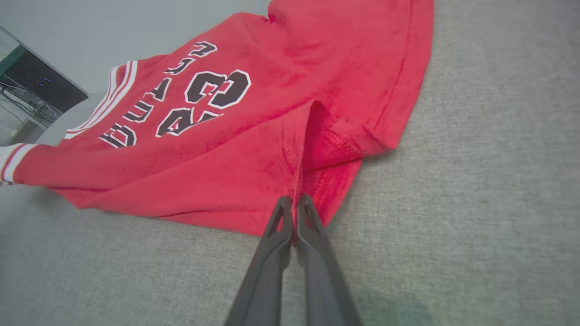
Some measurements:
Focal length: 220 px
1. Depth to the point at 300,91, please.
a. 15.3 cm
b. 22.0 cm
a.
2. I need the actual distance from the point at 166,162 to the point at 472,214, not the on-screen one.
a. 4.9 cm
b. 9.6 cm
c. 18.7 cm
c.
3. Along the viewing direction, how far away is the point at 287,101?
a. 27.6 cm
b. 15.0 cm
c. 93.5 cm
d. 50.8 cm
b.
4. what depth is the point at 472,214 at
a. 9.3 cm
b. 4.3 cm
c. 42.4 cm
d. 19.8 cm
a.
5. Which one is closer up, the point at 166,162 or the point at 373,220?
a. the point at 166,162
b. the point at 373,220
b.
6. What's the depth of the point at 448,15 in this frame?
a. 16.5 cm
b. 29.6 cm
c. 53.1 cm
a.
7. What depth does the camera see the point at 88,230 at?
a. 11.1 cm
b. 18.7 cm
b.
